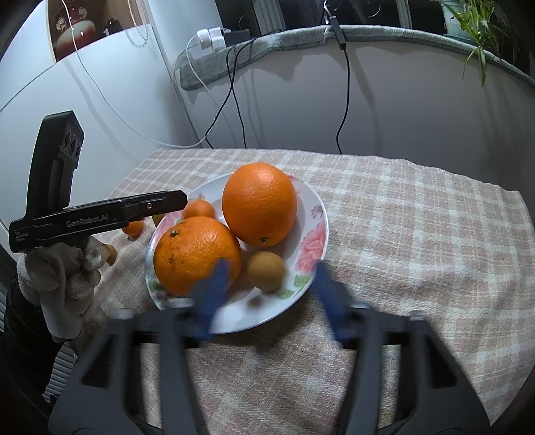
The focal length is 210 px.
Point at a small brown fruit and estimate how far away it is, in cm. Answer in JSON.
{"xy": [266, 271], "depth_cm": 13.4}
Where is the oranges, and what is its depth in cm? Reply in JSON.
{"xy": [259, 204], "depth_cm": 15.0}
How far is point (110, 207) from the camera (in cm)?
10.7
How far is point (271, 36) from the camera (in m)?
0.299
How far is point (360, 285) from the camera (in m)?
0.145
